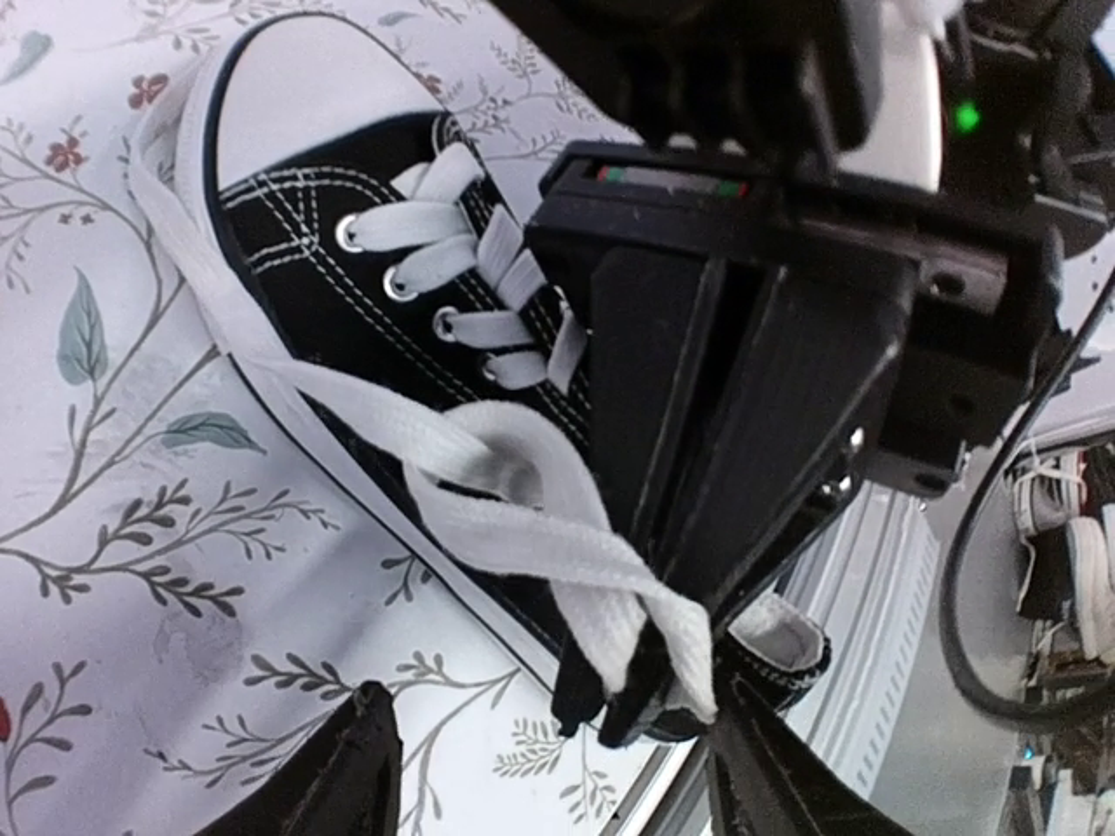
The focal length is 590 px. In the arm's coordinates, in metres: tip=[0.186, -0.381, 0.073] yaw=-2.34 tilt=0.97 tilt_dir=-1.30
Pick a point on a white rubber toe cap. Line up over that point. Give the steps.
White rubber toe cap: at (310, 79)
Where the gripper would land: (554, 710)
Gap right in the picture ≈ -0.059 m
Gap up in the picture ≈ 0.140 m
Picture right, in the arm's axes = (cos(yaw), sin(yaw)) = (cos(-2.34), sin(-2.34)) = (-0.696, -0.718)
Picture up, in the arm's axes = (-sin(yaw), cos(yaw)) = (0.718, -0.696)
Move = gap right · picture right + gap up · picture up = -0.059 · (-0.696, -0.718) + 0.140 · (0.718, -0.696) = (0.142, -0.055) m
Target = tip + move = (0.186, -0.381) + (0.142, -0.055) = (0.328, -0.436) m
Length of the move = √(0.142² + (-0.055)²) = 0.152 m
Already lined up (within 0.02 m)? 0.152 ≥ 0.02, so no
